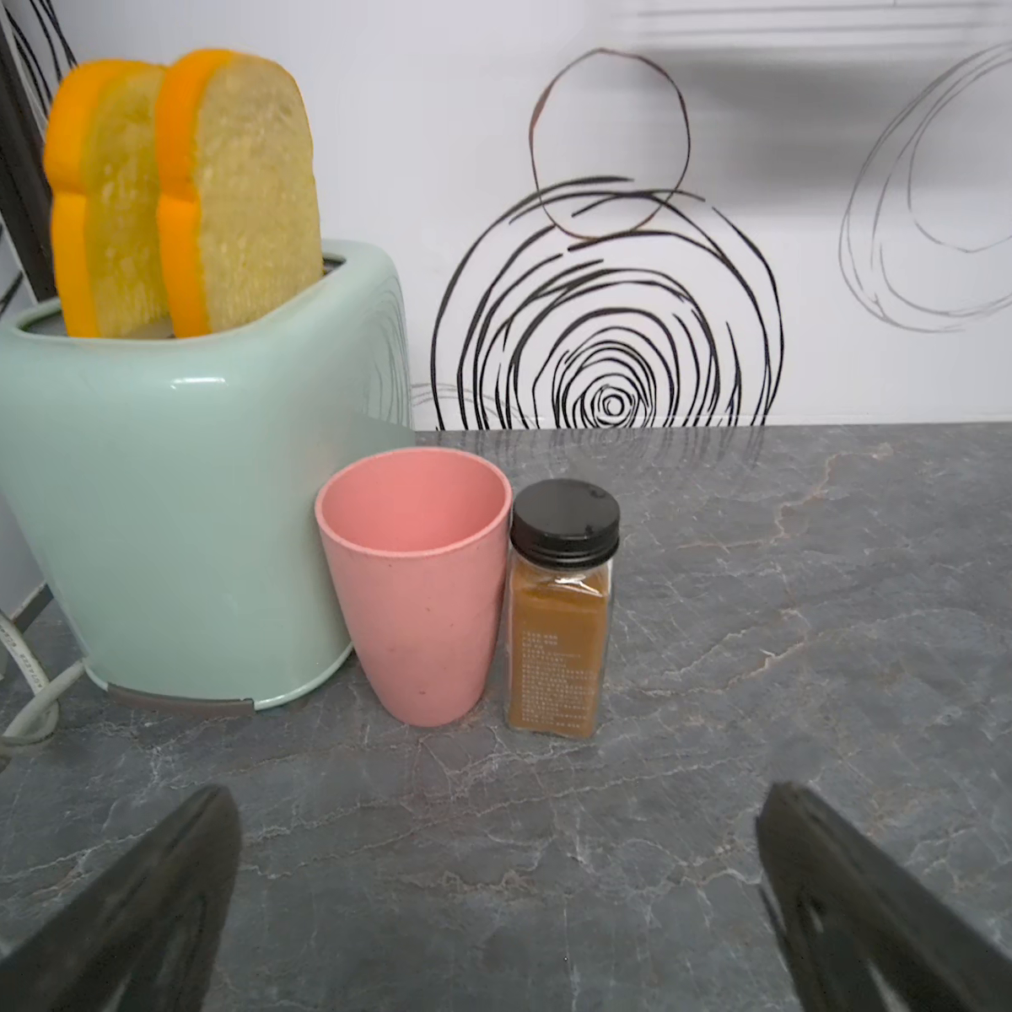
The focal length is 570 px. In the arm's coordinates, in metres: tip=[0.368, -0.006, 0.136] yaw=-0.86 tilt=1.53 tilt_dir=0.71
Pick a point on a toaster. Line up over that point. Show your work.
Toaster: pixel (184, 526)
Spot straight below the gripper: below the image
Offset right in the image: about -0.115 m
Offset up in the image: about 0.121 m
Image right, in the arm's axes = (cos(yaw), sin(yaw)) = (cos(-0.86), sin(-0.86)) = (0.652, -0.758)
Image up, in the arm's axes = (-sin(yaw), cos(yaw)) = (0.758, 0.652)
Move = offset right * image right + offset up * image up = -0.115 * (0.652, -0.758) + 0.121 * (0.758, 0.652) = (0.017, 0.166) m
New position = tip + move = (0.368, -0.006) + (0.017, 0.166) = (0.385, 0.160) m
Distance to move = sqrt(0.017^2 + 0.166^2) = 0.167 m
Lined up already (within 0.02 m)? 0.167 >= 0.02, so no
